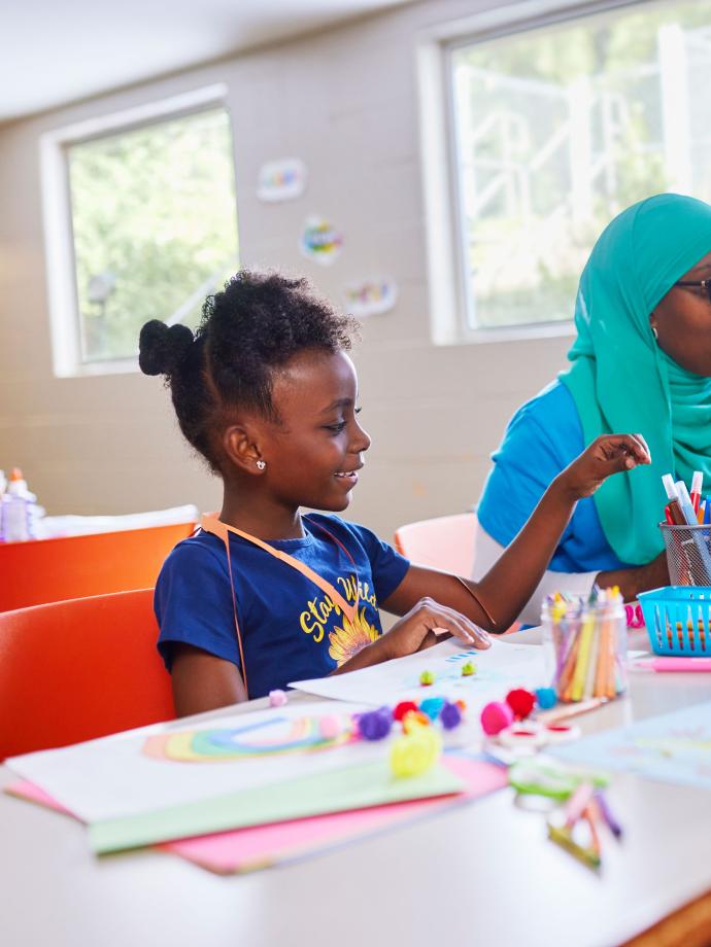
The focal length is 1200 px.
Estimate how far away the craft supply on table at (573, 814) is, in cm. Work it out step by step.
Edge pixels: (516, 762), (620, 841)
Actual size across the line of sight ≈ 7.4 cm
Size in the image = sqrt((620 - 516)^2 + (841 - 762)^2) = 131 px
Depth = focal length * actual size / size in the image = 1200 * 7.4 / 131 = 67.8 cm
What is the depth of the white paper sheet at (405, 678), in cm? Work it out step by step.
Edge pixels: (290, 686), (552, 678)
Actual size across the line of sight ≈ 23.0 cm
Size in the image = sqrt((552 - 290)^2 + (686 - 678)^2) = 262 px
Depth = focal length * actual size / size in the image = 1200 * 23.0 / 262 = 105.3 cm
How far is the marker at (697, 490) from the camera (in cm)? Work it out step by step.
Edge pixels: (699, 471), (695, 515)
Actual size across the line of sight ≈ 4.6 cm
Size in the image = sqrt((699 - 695)^2 + (515 - 471)^2) = 44 px
Depth = focal length * actual size / size in the image = 1200 * 4.6 / 44 = 125.5 cm
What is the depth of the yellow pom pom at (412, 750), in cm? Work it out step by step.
Edge pixels: (416, 728), (416, 778)
Actual size across the line of sight ≈ 3.1 cm
Size in the image = 778 - 728 = 50 px
Depth = focal length * actual size / size in the image = 1200 * 3.1 / 50 = 74.4 cm
